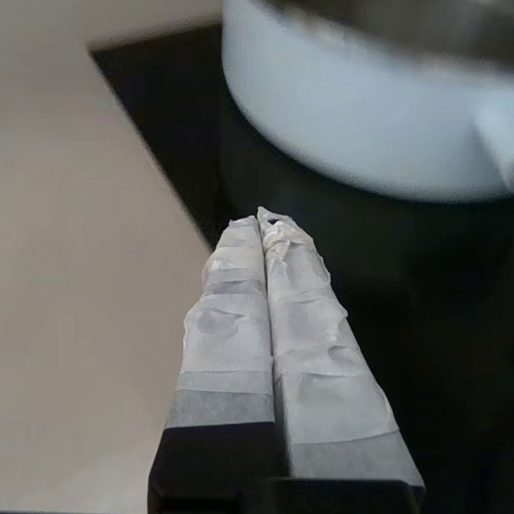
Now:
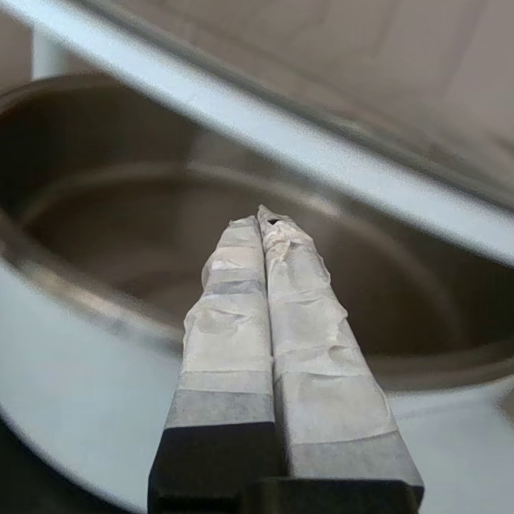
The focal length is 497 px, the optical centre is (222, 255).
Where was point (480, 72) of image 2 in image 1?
out of view
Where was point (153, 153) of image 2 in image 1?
out of view
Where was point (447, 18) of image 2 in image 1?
out of view
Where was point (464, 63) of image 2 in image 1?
out of view
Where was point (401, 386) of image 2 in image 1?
[513, 73]
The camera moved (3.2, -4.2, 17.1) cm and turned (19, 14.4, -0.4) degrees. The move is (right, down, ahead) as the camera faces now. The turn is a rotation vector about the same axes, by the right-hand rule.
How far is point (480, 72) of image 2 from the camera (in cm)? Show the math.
Match in image 1: out of view, so can't triangulate
Depth by eye ~ 38.5 cm
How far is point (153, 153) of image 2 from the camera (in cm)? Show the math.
Match in image 1: out of view, so can't triangulate
Depth by eye ~ 39.4 cm
